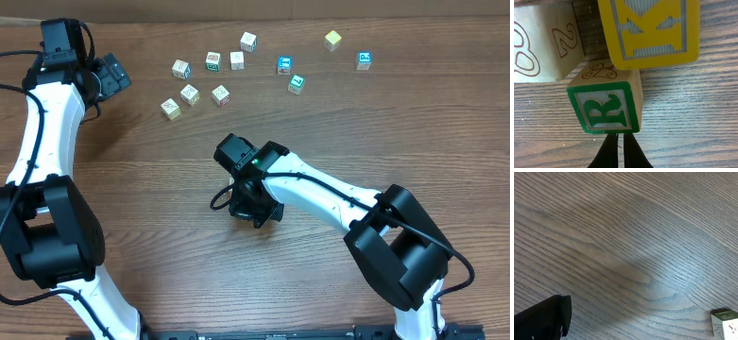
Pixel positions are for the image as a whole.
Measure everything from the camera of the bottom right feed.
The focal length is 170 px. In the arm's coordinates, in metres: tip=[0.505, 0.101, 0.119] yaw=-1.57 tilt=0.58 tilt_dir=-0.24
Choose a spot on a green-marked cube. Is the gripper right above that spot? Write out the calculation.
Green-marked cube: at (728, 324)
Going straight down, the gripper lands at: (634, 282)
Gap right in the picture ≈ 0.106 m
Gap up in the picture ≈ -0.046 m
Picture right, in the arm's axes = (cos(yaw), sin(yaw)) = (cos(-1.57), sin(-1.57)) = (0.001, -1.000)
Picture up, in the arm's axes = (-sin(yaw), cos(yaw)) = (1.000, 0.001)
Move = gap right · picture right + gap up · picture up = 0.106 · (0.001, -1.000) + (-0.046) · (1.000, 0.001) = (-0.046, -0.106) m
New position = tip + move = (0.505, 0.101) + (-0.046, -0.106) = (0.459, -0.005) m
Length of the move = √((-0.046)² + (-0.106)²) = 0.116 m
Lined up (within 0.02 m)? 0.116 ≥ 0.02, so no
